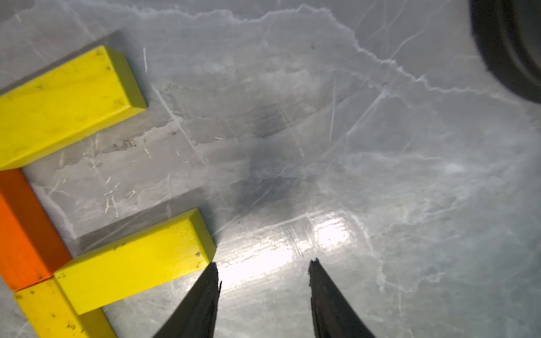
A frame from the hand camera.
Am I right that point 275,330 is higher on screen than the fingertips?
no
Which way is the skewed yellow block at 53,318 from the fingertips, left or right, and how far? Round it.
left 13 centimeters
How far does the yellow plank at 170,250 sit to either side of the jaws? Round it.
left 5 centimeters
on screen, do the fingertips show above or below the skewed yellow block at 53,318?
above
